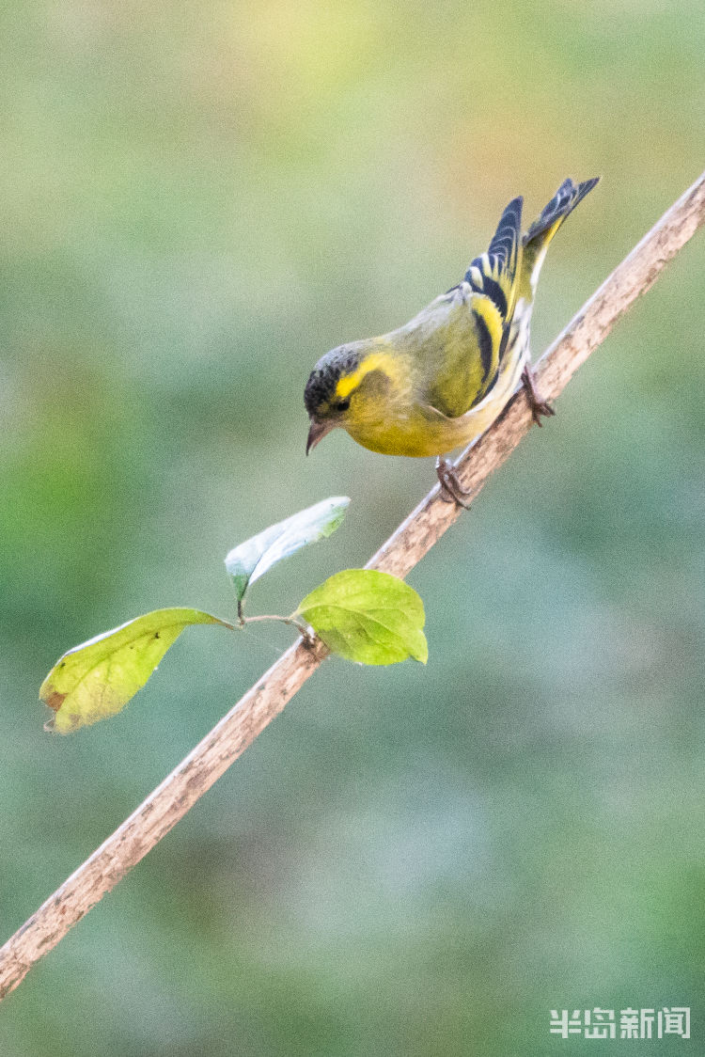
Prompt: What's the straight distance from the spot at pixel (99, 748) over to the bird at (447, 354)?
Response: 294 mm

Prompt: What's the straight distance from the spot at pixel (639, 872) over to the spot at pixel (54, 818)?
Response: 243 mm

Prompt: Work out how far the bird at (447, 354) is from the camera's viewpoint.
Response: 494 mm

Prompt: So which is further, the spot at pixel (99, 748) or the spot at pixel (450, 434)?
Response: The spot at pixel (99, 748)

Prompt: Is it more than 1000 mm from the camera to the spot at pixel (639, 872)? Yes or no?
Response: No

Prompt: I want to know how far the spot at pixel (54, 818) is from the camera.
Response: 690 mm

